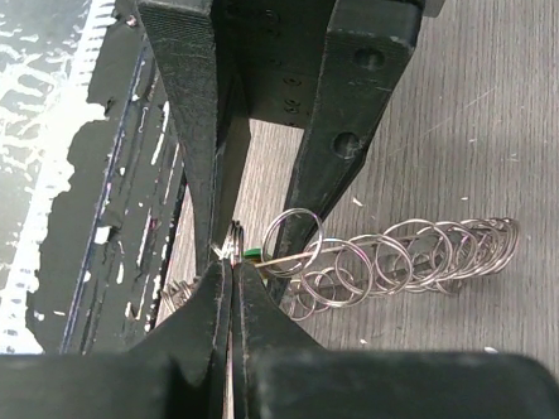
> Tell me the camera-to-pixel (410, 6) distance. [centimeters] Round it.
13 cm
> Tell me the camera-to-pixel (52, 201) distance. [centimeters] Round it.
36 cm
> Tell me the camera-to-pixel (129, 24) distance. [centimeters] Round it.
39 cm
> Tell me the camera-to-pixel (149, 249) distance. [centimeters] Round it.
33 cm
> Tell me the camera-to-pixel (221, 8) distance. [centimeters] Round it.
14 cm
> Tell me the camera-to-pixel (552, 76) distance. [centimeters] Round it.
29 cm
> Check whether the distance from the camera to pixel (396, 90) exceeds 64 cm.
no
